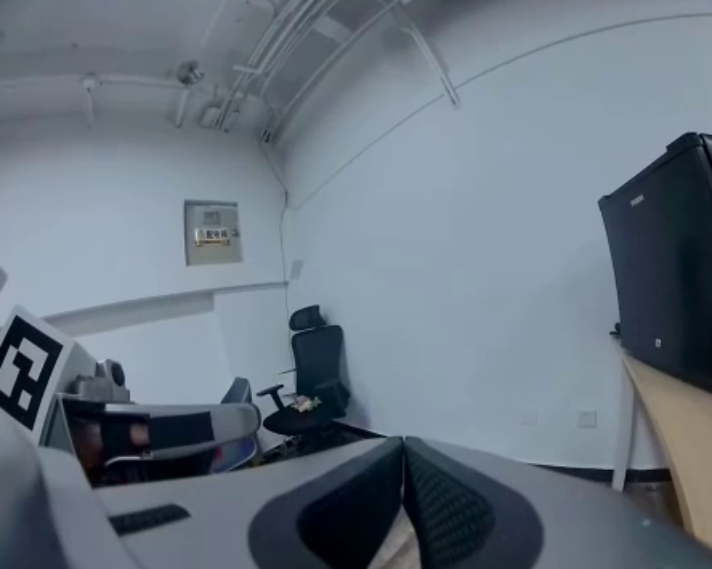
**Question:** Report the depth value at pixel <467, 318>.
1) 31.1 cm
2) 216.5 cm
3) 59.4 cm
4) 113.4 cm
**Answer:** 4

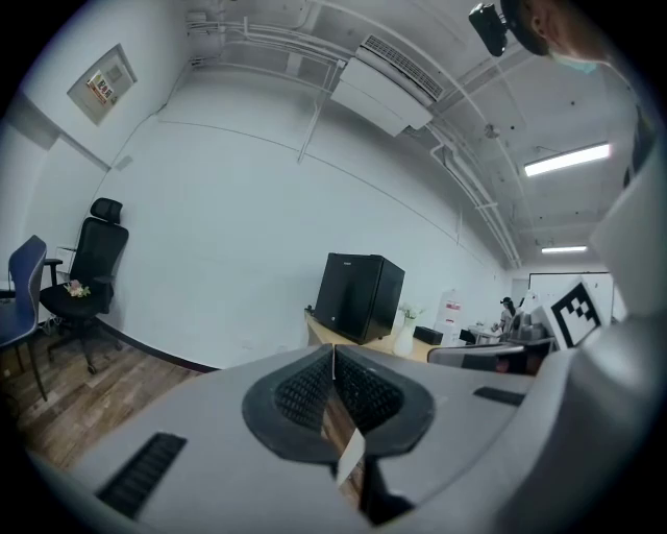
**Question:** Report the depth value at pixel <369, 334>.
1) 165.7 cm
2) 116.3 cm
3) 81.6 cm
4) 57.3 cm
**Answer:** 3

